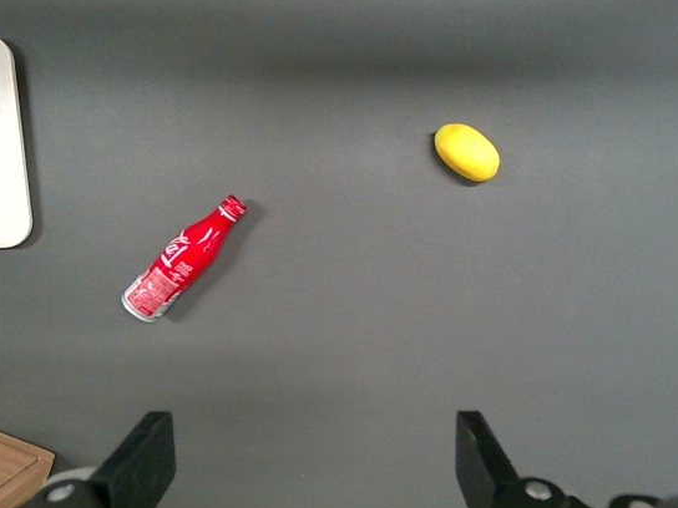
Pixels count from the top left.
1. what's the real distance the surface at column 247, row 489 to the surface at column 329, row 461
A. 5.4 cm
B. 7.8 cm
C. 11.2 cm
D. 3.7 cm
C
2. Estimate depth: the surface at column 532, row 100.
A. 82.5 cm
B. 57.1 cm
B
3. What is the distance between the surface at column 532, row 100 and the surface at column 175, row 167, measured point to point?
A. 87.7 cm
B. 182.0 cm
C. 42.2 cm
C
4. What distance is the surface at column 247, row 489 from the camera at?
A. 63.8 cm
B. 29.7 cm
A
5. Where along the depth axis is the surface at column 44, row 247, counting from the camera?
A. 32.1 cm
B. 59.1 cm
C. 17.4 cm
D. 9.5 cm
B
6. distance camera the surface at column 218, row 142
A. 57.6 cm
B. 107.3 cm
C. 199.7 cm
A
